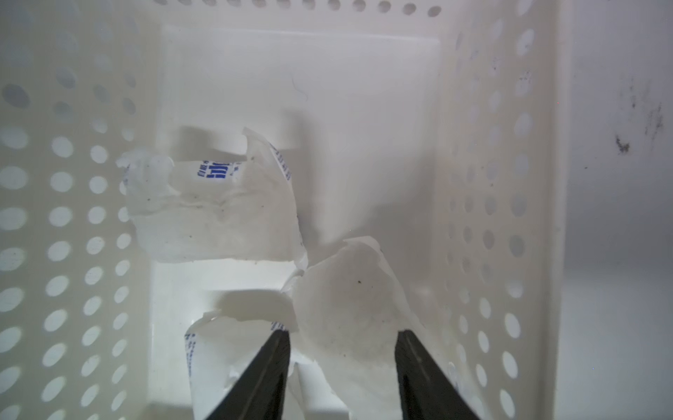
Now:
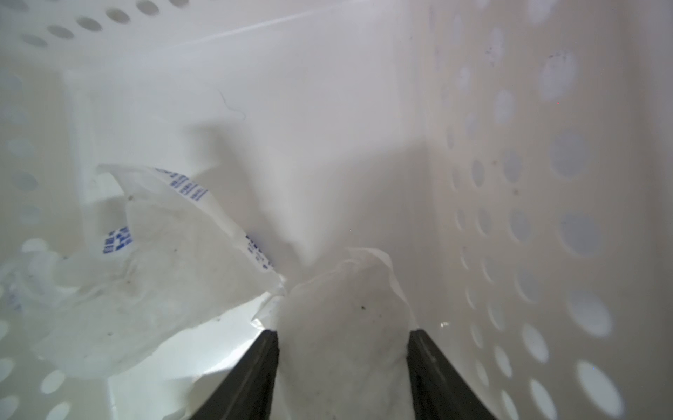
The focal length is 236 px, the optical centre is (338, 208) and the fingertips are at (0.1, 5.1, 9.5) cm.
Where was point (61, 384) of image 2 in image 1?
[127, 246]
